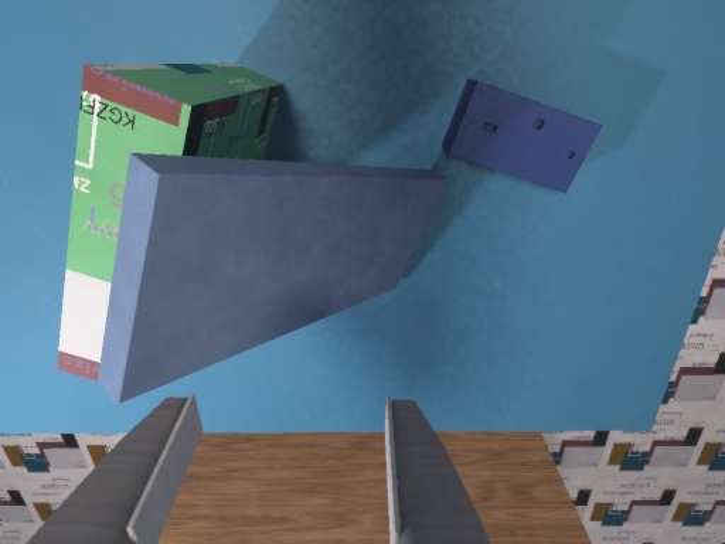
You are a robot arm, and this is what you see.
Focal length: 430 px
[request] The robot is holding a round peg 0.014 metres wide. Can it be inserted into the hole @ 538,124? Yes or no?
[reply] no
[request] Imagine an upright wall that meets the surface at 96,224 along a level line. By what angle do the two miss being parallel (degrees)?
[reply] 90°
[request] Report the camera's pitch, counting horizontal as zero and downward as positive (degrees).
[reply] 64°
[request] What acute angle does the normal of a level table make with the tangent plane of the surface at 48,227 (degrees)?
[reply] 90°
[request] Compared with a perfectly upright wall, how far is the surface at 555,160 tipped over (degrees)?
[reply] 90°
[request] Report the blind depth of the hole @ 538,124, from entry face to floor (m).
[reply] 0.007 metres
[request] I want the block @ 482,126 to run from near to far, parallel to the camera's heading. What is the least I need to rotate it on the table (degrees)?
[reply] 75°
